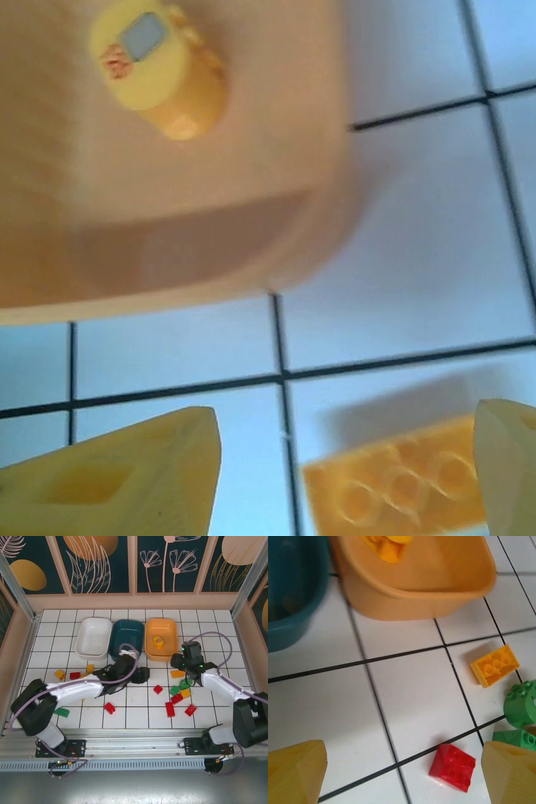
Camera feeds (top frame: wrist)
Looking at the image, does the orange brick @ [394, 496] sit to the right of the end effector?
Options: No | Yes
Yes
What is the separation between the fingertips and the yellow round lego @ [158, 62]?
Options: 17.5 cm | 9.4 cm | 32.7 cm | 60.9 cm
17.5 cm
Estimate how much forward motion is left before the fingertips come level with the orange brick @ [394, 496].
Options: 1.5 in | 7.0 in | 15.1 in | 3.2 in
1.5 in
